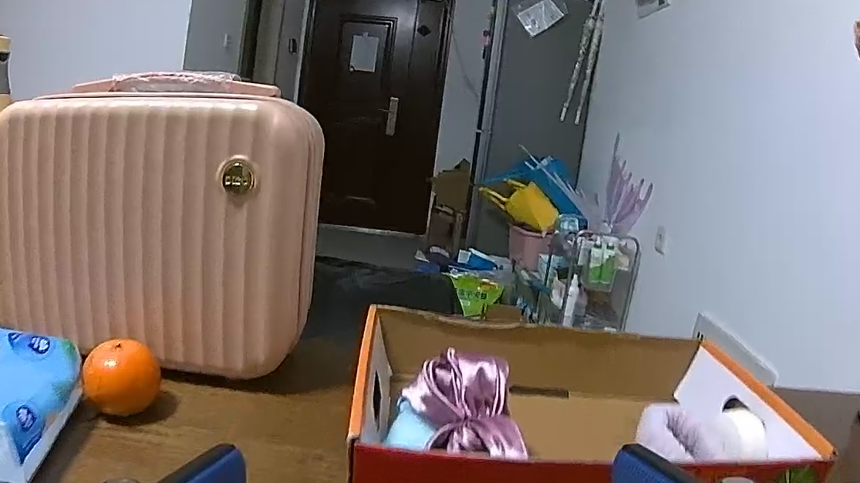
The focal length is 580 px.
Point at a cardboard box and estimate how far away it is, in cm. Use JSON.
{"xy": [581, 390], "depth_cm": 54.0}
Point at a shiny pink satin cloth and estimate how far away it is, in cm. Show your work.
Pixel: (456, 390)
Endpoints: (402, 394), (508, 406)
Size in pixels = sqrt((508 - 402)^2 + (406 - 394)^2) = 107 px
Real size: about 7.2 cm
Distance = focal length * real size / size in pixels = 580 * 7.2 / 107 = 39.0 cm
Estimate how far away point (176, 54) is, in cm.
231.2
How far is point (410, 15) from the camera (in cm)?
428.9
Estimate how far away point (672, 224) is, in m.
1.770
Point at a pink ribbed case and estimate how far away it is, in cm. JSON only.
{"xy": [161, 219], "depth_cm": 41.6}
